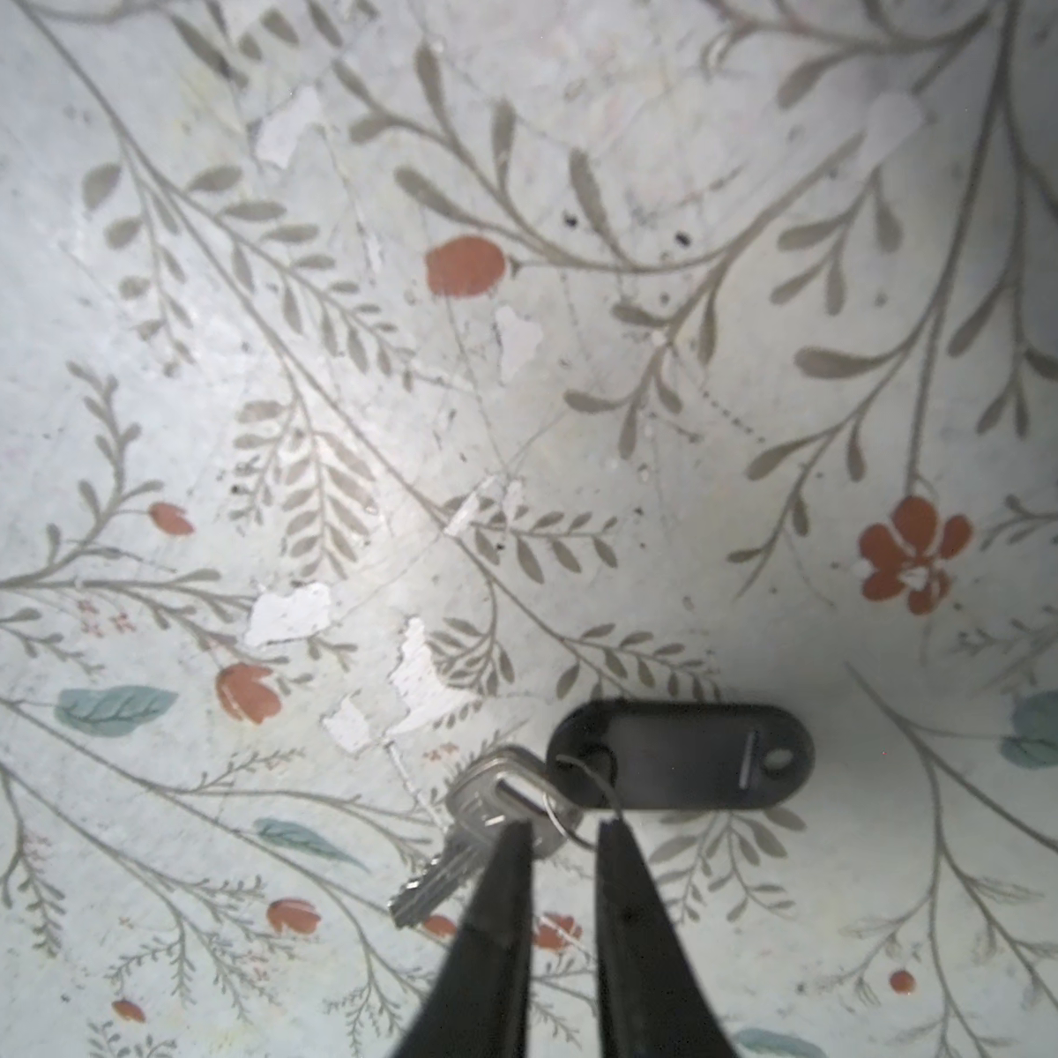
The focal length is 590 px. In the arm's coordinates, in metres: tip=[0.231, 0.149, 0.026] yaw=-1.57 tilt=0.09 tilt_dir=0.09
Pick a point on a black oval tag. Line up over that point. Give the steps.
Black oval tag: at (675, 756)
Spot straight below the gripper: (561, 770)
Offset right in the image ≈ 0.021 m
Offset up in the image ≈ 0.004 m
Image right, in the arm's axes = (cos(yaw), sin(yaw)) = (cos(-1.57), sin(-1.57)) = (0.001, -1.000)
Image up, in the arm's axes = (-sin(yaw), cos(yaw)) = (1.000, 0.001)
Move = offset right × image right + offset up × image up = 0.021 × (0.001, -1.000) + 0.004 × (1.000, 0.001) = (0.004, -0.021) m
Goal = tip + move = (0.231, 0.149) + (0.004, -0.021) = (0.235, 0.128) m
Distance to move = √(0.004² + (-0.021)²) = 0.021 m
Lined up before the move (within 0.02 m)? 0.021 ≥ 0.02, so no
